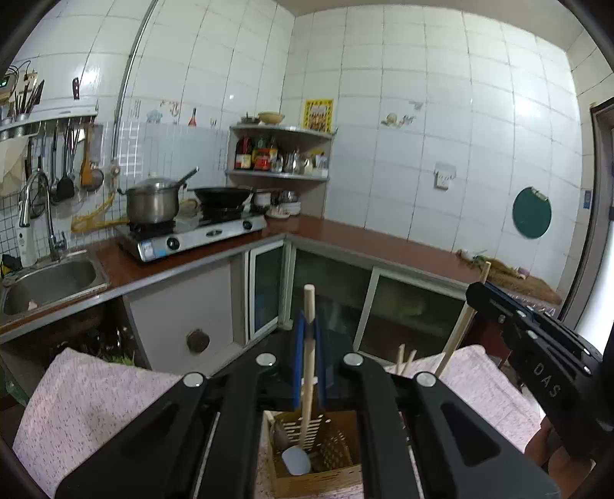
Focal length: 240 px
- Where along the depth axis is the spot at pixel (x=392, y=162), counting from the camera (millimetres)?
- Its depth is about 1449 millimetres.
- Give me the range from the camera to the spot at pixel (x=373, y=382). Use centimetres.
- Maybe 6.0 centimetres.
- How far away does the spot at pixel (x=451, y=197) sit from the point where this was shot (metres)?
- Around 1.303 metres.
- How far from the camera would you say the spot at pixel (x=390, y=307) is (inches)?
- Depth: 44.5 inches.
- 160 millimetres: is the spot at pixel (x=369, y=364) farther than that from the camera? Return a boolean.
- false
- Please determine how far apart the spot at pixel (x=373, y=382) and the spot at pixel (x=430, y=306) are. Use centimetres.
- Just about 114.5 centimetres.
